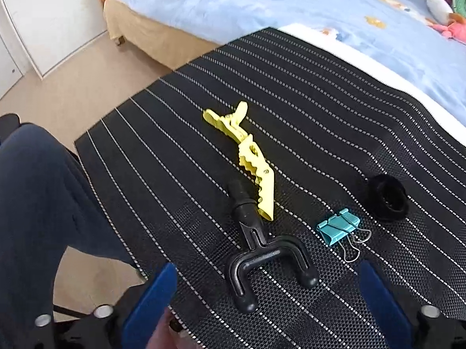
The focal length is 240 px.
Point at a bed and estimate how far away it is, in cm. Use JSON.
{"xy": [304, 0], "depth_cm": 51.0}
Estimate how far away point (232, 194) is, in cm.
16.0
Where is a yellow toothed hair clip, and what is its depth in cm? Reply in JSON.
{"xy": [249, 154], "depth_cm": 16.7}
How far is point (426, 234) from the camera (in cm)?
15.6
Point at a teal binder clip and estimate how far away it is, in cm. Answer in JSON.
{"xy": [338, 231], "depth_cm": 14.5}
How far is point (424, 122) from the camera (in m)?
0.205
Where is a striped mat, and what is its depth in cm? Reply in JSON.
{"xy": [344, 335], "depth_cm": 12.7}
